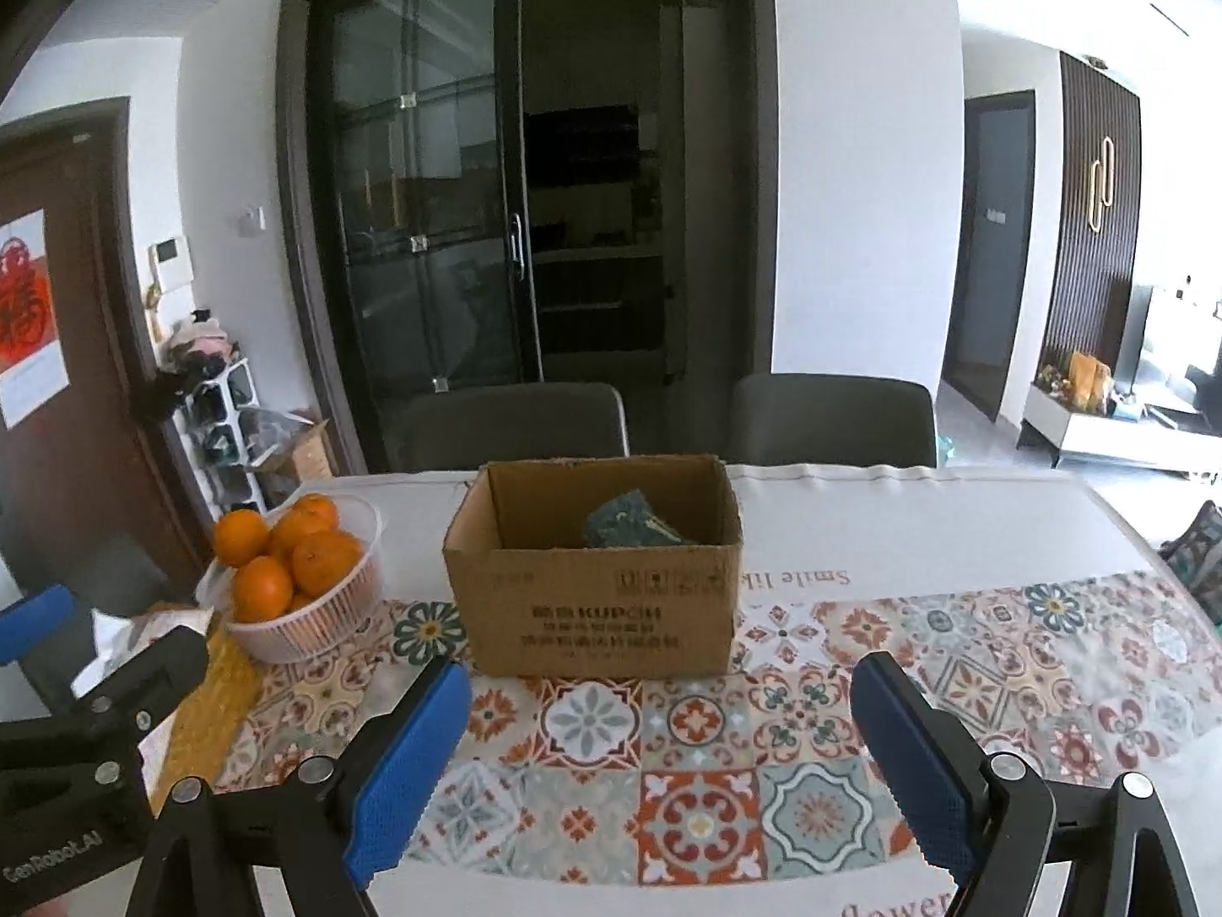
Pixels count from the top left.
(1) Nearer to camera: the tabletop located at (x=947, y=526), or the cardboard box?
Solution: the cardboard box
(2) Grasp planning: width of the cardboard box?
Solution: approx. 22.5 centimeters
(3) Between the cardboard box located at (x=597, y=585) and the tabletop, what's the distance?
Solution: approx. 51.2 centimeters
